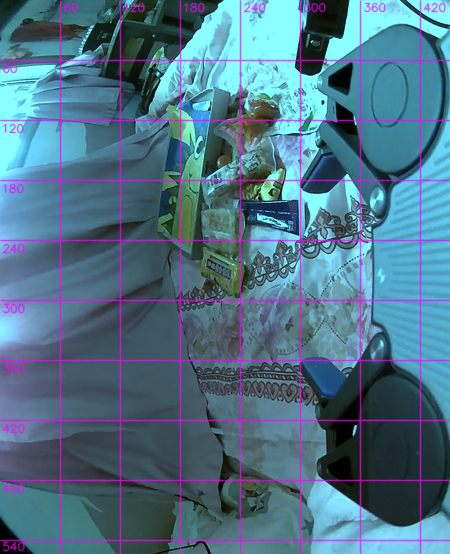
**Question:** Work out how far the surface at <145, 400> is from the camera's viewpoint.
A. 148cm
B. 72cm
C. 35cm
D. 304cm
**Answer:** B

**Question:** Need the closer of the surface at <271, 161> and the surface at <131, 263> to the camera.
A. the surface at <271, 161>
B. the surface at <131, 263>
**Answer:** A

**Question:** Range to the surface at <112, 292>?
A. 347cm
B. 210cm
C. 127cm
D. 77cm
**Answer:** D

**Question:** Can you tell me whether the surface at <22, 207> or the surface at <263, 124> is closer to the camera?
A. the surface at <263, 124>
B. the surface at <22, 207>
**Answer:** A

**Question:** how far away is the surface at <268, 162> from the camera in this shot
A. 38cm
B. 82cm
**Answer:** A

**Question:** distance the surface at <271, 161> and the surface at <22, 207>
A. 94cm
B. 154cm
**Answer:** A

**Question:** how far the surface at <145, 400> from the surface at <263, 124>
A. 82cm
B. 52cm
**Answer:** A

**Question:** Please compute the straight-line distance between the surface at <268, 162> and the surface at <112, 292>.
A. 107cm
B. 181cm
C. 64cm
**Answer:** C

